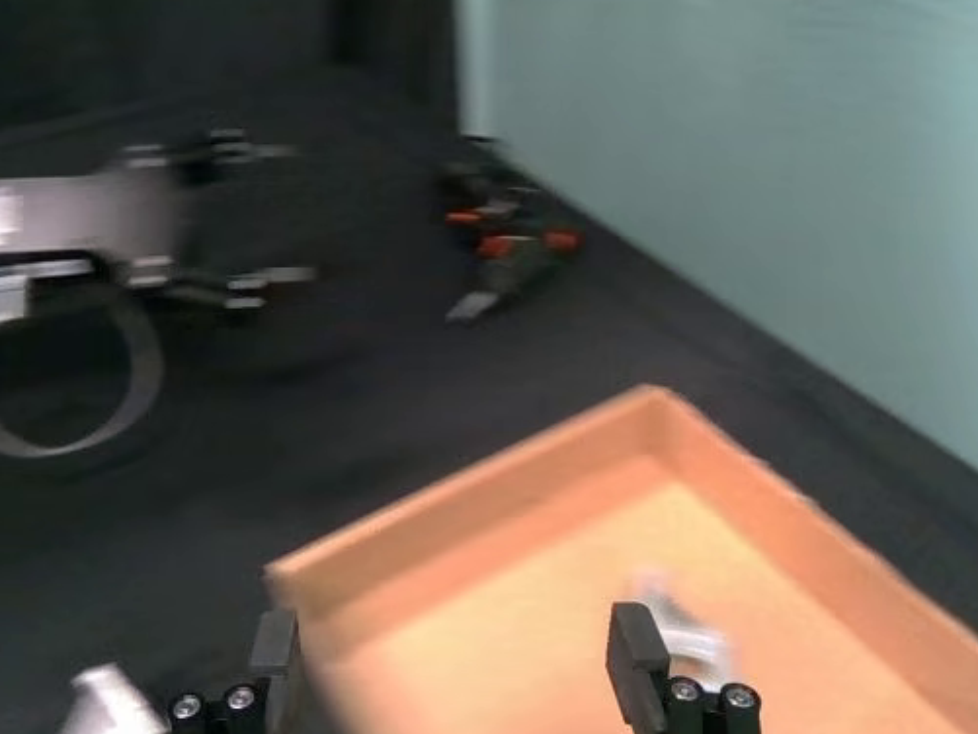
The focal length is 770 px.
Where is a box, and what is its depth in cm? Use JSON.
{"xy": [451, 613], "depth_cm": 31.9}
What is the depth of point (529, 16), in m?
0.965
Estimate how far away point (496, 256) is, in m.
0.486
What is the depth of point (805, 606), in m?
0.320
